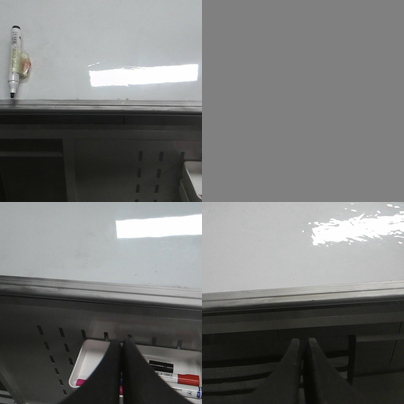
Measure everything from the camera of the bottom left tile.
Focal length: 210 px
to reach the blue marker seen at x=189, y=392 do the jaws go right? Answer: Yes
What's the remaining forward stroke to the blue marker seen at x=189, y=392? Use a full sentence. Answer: Along where the gripper points, the separation between its tips and the blue marker seen at x=189, y=392 is 130 mm.
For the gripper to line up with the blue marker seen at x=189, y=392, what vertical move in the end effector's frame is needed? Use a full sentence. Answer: To bring the jaws onto the blue marker seen at x=189, y=392 vertically in the wrist view, the gripper should travel 157 mm down.
